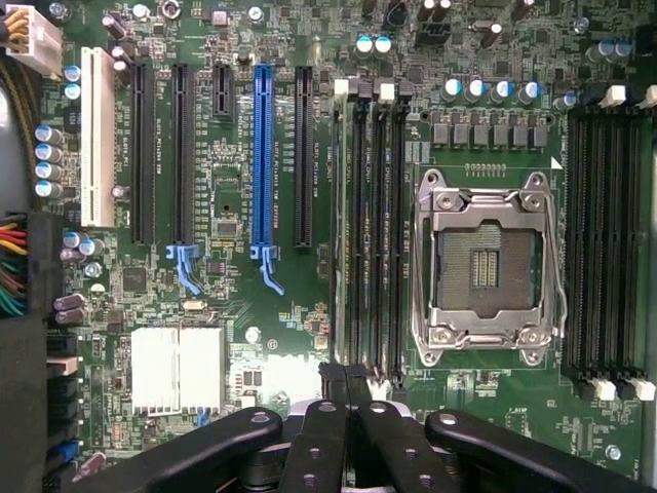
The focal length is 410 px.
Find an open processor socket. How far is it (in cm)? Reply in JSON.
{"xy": [485, 262], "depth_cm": 21.2}
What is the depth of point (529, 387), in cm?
21.7
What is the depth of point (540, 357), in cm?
21.6
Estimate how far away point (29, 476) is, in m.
0.177
